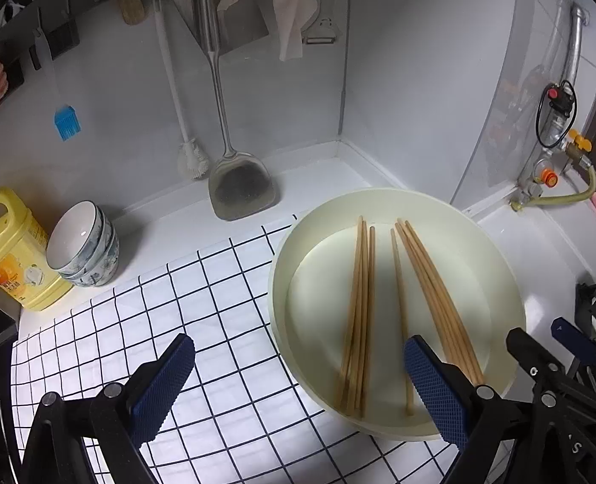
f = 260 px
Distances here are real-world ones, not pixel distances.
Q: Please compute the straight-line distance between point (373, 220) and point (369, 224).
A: 0.9 cm
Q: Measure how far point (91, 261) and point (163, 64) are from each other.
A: 27.8 cm
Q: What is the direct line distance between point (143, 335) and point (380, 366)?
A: 28.6 cm
